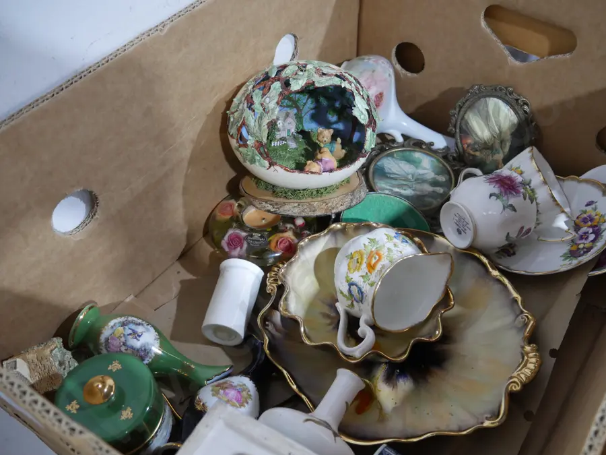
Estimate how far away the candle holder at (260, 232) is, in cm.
57.6
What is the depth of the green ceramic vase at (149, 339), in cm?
48.3
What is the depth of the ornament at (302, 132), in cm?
52.1
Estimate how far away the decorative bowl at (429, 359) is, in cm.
51.1
